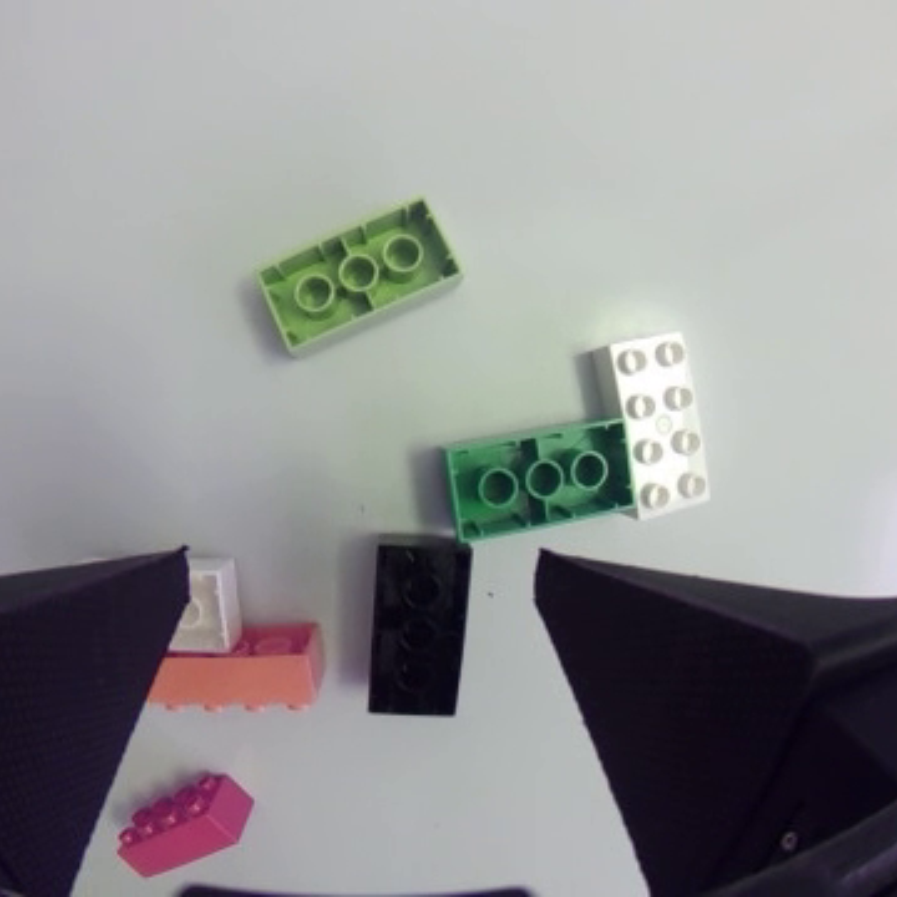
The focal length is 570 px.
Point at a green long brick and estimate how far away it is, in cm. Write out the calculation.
Location: (382, 265)
Opposite edges: (271, 315), (442, 240)
Size in pixels = √((442 − 271)² + (315 − 240)²) = 187 px
Actual size ≈ 6.4 cm
Distance = focal length × actual size ÷ size in pixels = 570 × 6.4 ÷ 187 = 19.5 cm
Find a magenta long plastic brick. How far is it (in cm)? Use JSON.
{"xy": [188, 823], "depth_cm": 17.6}
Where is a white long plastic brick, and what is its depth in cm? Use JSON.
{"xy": [644, 365], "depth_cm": 17.9}
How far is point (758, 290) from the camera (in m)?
0.197
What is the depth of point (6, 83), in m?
0.213
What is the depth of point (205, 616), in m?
0.184
